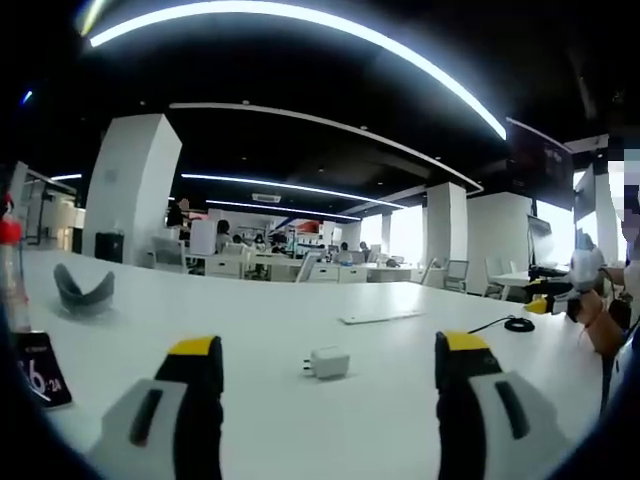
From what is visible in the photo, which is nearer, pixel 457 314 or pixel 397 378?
pixel 397 378

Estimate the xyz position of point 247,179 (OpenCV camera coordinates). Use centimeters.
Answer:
(-185.6, -143.6, 467.8)

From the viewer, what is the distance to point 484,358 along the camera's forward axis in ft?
0.209

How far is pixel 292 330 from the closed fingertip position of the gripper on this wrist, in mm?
343

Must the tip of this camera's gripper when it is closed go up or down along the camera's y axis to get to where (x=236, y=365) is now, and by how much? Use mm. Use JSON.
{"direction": "down", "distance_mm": 132}

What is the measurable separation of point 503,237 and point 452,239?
1431 mm

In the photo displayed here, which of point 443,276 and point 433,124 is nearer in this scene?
point 433,124

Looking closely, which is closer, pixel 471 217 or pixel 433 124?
pixel 433 124

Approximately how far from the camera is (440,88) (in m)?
1.793

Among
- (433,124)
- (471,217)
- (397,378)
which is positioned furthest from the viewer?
(471,217)

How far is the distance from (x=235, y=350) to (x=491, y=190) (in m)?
5.973

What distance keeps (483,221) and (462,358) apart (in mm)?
5806

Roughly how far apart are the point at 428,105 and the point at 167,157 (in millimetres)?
3861

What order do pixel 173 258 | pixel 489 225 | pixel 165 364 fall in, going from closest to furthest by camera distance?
pixel 165 364
pixel 173 258
pixel 489 225

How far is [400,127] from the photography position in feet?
9.010

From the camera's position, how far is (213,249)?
7.360ft

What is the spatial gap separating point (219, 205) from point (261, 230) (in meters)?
1.329

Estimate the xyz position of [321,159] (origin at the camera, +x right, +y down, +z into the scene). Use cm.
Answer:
(-7.1, -157.1, 394.7)

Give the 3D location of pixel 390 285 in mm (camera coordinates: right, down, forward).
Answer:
(391, 274, 1201)

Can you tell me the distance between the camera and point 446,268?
3581 millimetres

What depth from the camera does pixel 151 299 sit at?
1.382ft

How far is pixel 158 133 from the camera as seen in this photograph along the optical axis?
1.918 m

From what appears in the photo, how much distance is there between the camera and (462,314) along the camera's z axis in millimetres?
542

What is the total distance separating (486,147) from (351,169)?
283.6cm

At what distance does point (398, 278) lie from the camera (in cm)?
319.8

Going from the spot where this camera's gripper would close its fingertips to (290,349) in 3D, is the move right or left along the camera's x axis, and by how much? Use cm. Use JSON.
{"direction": "left", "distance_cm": 5.8}

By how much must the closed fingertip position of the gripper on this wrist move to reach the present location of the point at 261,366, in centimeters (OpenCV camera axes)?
(-9.1, 13.6, 13.5)
